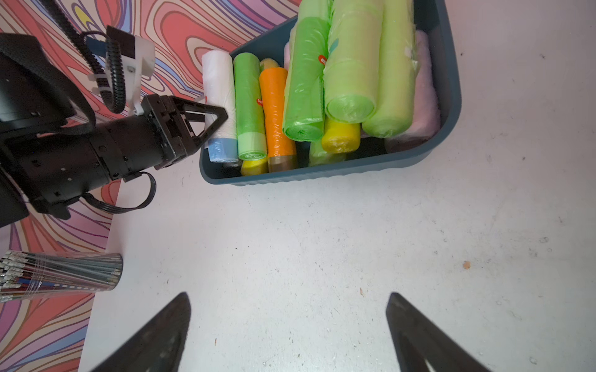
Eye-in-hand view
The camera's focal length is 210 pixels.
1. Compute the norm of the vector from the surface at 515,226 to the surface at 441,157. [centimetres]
9.2
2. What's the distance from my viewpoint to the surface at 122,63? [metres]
0.233
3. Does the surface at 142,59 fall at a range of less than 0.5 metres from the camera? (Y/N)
Y
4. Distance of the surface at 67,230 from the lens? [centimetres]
56.3
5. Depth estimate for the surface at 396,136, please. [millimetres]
235
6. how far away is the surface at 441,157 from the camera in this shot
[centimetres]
25.0
